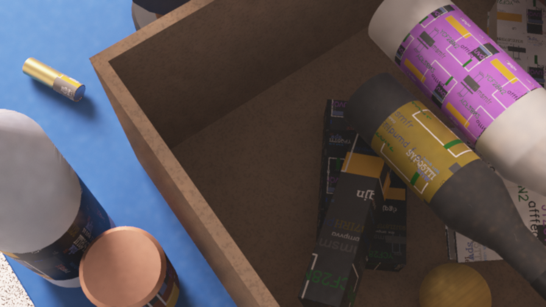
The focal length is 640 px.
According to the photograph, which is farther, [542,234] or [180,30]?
[542,234]

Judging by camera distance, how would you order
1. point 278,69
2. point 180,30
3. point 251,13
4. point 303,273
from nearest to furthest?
1. point 180,30
2. point 251,13
3. point 303,273
4. point 278,69

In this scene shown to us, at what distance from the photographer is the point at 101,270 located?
54.6cm

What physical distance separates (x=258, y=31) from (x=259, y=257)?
0.748 feet

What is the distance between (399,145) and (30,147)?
0.294 m

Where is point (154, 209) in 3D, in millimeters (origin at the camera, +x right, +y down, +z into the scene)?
(-125, 59, 680)

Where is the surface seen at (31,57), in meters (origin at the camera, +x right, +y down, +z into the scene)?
(-0.271, -0.108, 0.724)

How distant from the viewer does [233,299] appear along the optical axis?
2.081ft

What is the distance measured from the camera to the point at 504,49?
71.9 centimetres

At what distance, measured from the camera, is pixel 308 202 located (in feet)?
2.244

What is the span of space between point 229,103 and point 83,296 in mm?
249

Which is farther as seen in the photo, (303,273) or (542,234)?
(303,273)

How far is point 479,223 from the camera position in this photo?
1.684 feet

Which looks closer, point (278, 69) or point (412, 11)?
point (412, 11)

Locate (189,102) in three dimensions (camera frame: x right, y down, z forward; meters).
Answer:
(-0.083, -0.050, 0.638)

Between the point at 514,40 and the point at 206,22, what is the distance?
1.232 feet

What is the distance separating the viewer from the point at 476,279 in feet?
1.959

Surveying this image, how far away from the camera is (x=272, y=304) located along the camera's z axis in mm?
430

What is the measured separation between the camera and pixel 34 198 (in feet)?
1.438

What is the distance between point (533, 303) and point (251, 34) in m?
0.388

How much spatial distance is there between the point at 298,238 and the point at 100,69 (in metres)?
0.282

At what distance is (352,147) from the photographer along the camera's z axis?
61.7 centimetres

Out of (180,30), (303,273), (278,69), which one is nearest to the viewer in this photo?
(180,30)
